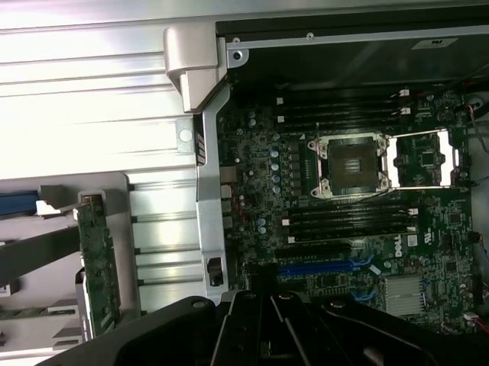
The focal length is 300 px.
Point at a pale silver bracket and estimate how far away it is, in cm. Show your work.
Position in the image: (195, 66)
Opposite edges: (192, 22), (200, 110)
Span in pixels = √((200 - 192)² + (110 - 22)²) = 88 px
Actual span ≈ 5.8 cm
Distance = focal length · actual span / span in pixels = 300 · 5.8 / 88 = 19.8 cm
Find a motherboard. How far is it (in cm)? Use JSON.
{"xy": [345, 183], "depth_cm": 35.2}
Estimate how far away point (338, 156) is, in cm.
35.1
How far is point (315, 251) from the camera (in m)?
0.352
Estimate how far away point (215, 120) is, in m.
0.217
